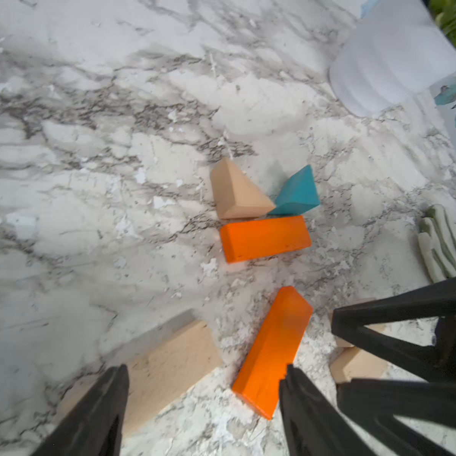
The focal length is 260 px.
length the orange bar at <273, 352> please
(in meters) 0.088m
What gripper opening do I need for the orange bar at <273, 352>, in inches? 1.3in
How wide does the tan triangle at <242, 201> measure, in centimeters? 3.6cm
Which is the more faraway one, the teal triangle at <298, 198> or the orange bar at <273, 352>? the teal triangle
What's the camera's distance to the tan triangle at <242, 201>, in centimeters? 19.5cm
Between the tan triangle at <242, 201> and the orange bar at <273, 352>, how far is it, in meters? 0.106m
